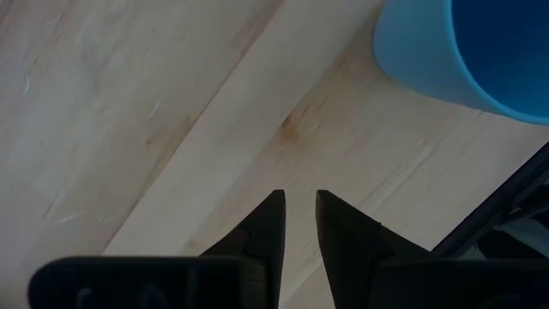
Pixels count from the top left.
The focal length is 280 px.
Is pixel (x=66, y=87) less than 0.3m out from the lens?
yes
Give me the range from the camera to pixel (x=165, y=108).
0.187m
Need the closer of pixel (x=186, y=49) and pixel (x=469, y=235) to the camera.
pixel (x=186, y=49)
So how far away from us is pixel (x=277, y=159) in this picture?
0.196m
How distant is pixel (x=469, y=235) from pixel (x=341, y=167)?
0.118m
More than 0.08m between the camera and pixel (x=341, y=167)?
yes
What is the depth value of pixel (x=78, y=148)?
0.194m
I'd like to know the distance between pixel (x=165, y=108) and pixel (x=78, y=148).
0.071m
